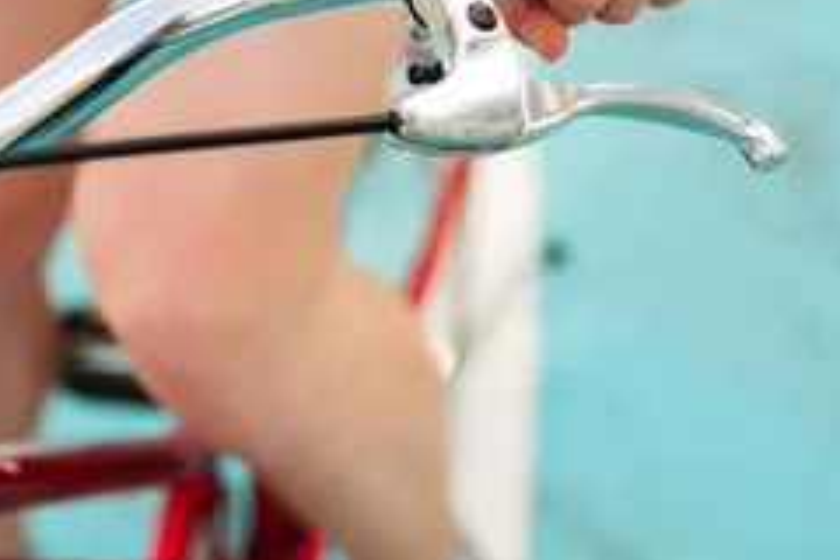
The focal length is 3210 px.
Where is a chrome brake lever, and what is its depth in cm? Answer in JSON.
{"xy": [516, 96], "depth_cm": 101.8}
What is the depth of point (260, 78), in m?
1.487
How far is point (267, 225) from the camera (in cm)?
151.6
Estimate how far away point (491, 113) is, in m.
1.016
